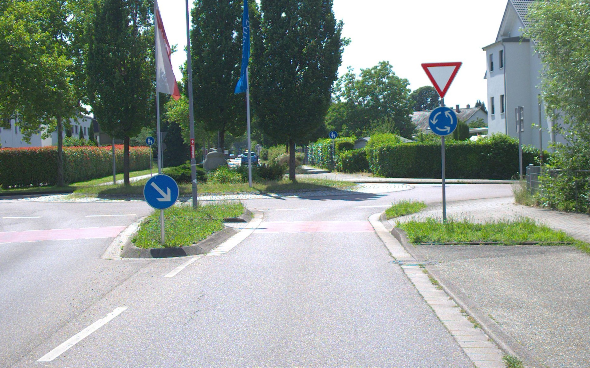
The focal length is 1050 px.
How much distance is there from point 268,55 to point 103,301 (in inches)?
1251

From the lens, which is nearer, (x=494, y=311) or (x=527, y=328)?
(x=527, y=328)

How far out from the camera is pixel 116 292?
12.4 m

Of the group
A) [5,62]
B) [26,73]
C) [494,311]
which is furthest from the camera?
[26,73]

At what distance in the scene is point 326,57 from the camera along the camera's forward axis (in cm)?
4204

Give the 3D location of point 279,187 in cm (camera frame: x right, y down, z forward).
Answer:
(-51, 29, 4052)

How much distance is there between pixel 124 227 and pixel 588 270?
1422 cm

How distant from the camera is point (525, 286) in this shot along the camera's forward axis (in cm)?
1258

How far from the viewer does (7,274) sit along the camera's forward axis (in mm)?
15328

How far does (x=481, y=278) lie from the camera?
1348cm

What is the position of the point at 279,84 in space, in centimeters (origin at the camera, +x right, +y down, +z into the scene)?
(-55, -383, 4216)

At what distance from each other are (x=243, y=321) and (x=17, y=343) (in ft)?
7.16

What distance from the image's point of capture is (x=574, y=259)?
595 inches

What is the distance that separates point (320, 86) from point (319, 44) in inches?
66.5

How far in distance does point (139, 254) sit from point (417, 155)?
44.7 m

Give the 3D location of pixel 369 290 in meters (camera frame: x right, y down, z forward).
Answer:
(0.90, 1.30, 12.43)

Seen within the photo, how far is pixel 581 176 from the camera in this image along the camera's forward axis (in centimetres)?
2574

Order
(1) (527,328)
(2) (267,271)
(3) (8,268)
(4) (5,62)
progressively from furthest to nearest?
(4) (5,62), (3) (8,268), (2) (267,271), (1) (527,328)

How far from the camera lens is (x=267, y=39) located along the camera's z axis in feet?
139

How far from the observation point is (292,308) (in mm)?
11048

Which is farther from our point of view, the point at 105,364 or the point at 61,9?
the point at 61,9

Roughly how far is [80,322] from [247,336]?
1.86 meters
